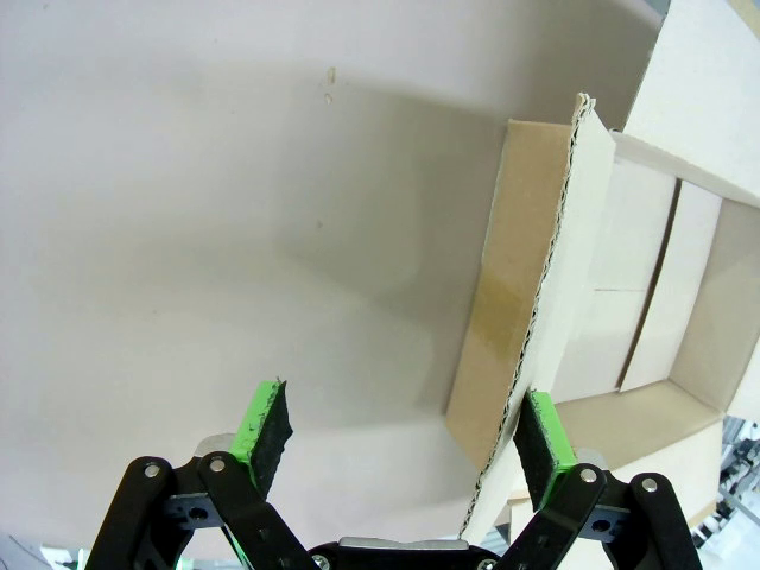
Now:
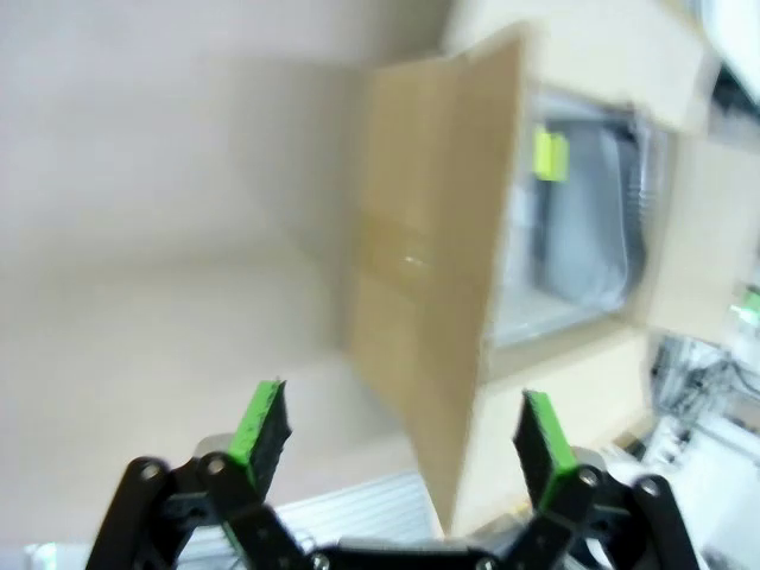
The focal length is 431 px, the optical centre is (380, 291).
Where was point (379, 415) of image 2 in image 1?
[457, 480]
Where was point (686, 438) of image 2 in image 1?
[728, 516]
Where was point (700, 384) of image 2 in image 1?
[751, 462]
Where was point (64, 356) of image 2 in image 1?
[136, 386]
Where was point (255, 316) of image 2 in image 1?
[356, 375]
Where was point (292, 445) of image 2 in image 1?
[364, 501]
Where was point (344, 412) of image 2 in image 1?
[424, 475]
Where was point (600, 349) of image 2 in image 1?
[687, 445]
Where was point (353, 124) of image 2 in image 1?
[496, 182]
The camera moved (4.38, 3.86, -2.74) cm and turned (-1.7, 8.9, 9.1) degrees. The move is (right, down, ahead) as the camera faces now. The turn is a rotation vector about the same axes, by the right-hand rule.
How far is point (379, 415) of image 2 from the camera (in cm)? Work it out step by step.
In image 1: (457, 480)
Lens distortion: too large to triangulate
Depth by eye ~ 44.7 cm
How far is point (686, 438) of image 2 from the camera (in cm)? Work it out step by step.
In image 1: (728, 516)
Lens distortion: too large to triangulate
Depth by eye ~ 141.0 cm
